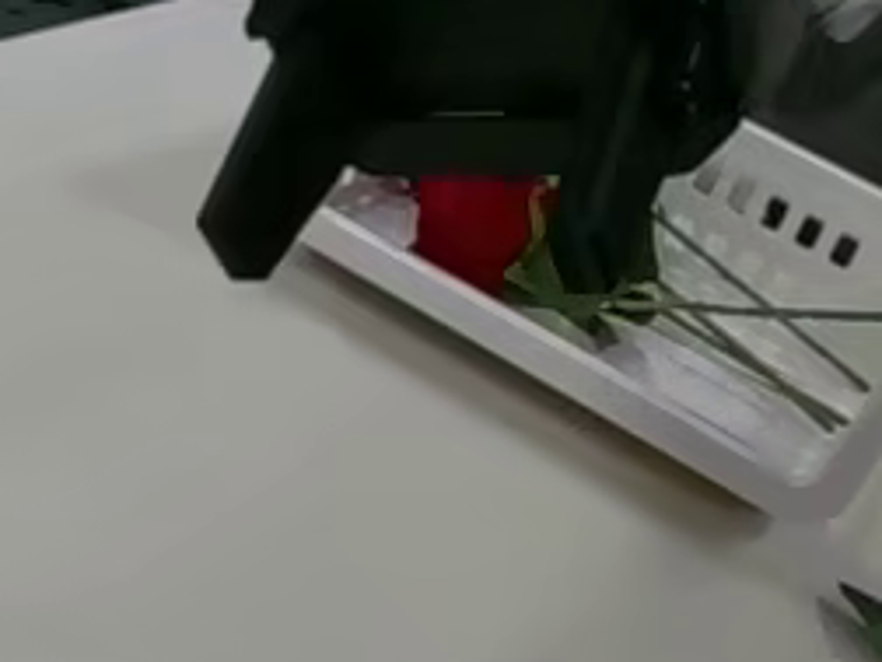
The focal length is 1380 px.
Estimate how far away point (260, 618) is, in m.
0.511
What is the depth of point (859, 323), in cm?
85.6
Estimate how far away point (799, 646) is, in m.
0.618
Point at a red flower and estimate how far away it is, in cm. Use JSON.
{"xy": [474, 229], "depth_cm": 72.1}
